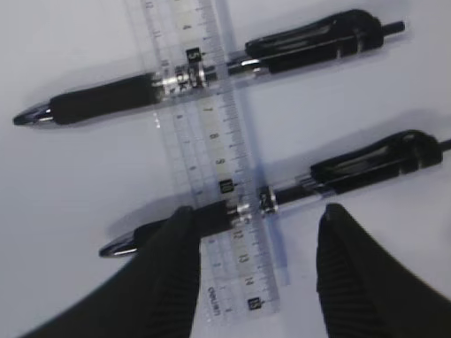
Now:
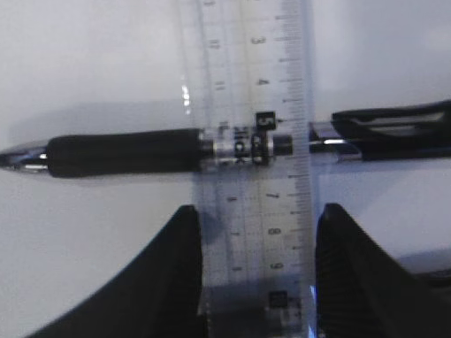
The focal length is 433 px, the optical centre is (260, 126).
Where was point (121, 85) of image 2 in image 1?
[92, 50]
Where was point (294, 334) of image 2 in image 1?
[246, 211]
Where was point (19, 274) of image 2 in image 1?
[48, 202]
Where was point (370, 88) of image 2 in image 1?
[270, 20]
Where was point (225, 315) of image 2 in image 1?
[197, 205]
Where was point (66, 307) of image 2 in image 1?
[85, 221]
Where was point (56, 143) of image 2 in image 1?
[55, 100]
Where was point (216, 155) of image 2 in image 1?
[165, 87]
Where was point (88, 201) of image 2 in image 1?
[86, 139]
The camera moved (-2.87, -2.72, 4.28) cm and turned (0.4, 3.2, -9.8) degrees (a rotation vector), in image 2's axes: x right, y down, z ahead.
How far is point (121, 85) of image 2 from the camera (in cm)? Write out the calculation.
Same point in image 1: (92, 50)
Lens distortion: small
Without the rotation = (92, 50) rotated by (-0.4, -3.2, 9.8) degrees = (80, 21)
Shift in y = 21 - 85 = -64 px
Pixels from centre = 21 - 126 = -105 px
Depth = (focal length * move down - pixels from centre * move ahead) / shift = (433 * (-2.72) - (-105) * 4.28) / (-64) = (-1177.76 - (-449.4)) / (-64) = -728.36 / (-64) = 11.4 cm
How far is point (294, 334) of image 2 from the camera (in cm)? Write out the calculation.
Same point in image 1: (246, 211)
Lens distortion: small
Without the rotation = (246, 211) rotated by (-0.4, -3.2, 9.8) degrees = (207, 209)
Shift in y = 209 - 334 = -125 px
Pixels from centre = 209 - 126 = 83 px
Depth = (focal length * move down - pixels from centre * move ahead) / shift = (433 * (-2.72) - 83 * 4.28) / (-125) = (-1177.76 - 355.24) / (-125) = -1533 / (-125) = 12.3 cm
